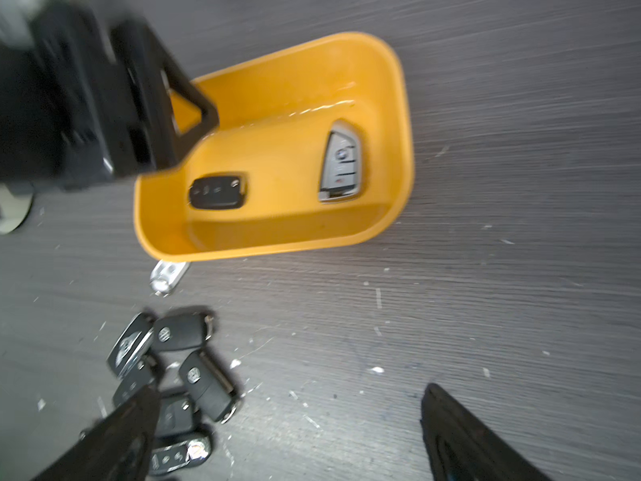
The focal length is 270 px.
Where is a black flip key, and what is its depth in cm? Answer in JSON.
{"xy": [209, 388], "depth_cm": 26.2}
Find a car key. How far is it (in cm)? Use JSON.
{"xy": [132, 344], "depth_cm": 29.9}
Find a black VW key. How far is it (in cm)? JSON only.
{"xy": [177, 408], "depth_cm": 27.0}
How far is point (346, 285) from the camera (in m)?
0.251
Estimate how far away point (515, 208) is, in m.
0.218
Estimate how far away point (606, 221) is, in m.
0.199
